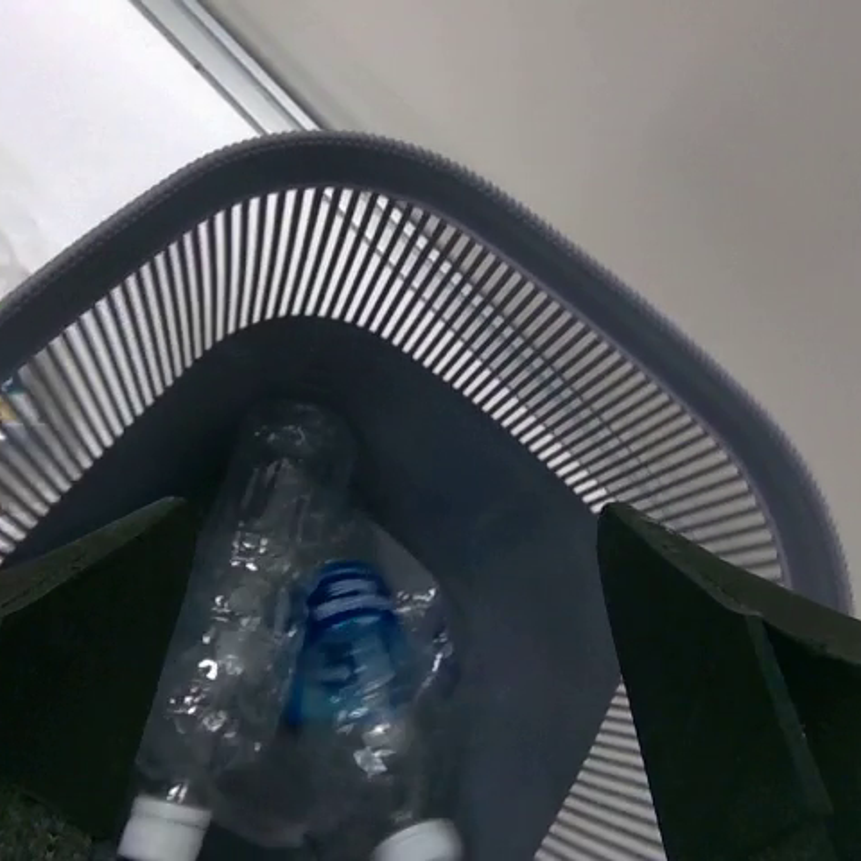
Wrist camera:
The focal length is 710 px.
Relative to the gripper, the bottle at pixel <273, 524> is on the left.
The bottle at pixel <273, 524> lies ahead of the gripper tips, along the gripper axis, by 101 millimetres.
